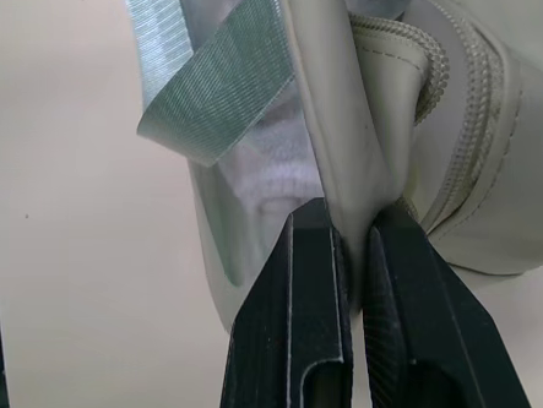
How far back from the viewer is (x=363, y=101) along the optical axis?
0.075 meters

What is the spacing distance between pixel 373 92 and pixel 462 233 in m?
0.049

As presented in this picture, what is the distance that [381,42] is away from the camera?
0.278ft

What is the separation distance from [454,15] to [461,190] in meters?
0.034

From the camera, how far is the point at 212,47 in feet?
0.347

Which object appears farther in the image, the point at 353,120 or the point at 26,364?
the point at 26,364

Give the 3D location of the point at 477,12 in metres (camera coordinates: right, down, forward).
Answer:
(0.043, -0.040, 0.098)

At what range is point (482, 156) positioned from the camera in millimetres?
90

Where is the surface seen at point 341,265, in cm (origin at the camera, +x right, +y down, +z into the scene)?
(1.0, 0.9, 7.0)

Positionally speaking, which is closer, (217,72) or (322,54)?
(322,54)

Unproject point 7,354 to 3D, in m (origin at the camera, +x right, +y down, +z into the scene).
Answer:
(-0.110, 0.063, 0.213)

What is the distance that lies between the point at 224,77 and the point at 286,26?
37 millimetres

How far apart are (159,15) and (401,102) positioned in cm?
12.2

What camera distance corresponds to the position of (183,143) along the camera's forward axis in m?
0.134

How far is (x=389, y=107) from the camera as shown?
8.2 centimetres

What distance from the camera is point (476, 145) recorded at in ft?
0.287

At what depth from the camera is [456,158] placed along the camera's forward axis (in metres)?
0.089

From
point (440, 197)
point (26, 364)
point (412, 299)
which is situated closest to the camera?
point (412, 299)

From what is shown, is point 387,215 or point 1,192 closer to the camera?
point 387,215

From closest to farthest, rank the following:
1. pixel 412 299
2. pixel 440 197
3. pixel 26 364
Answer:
pixel 412 299
pixel 440 197
pixel 26 364

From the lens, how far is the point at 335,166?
7.4cm

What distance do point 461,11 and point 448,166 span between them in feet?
0.102
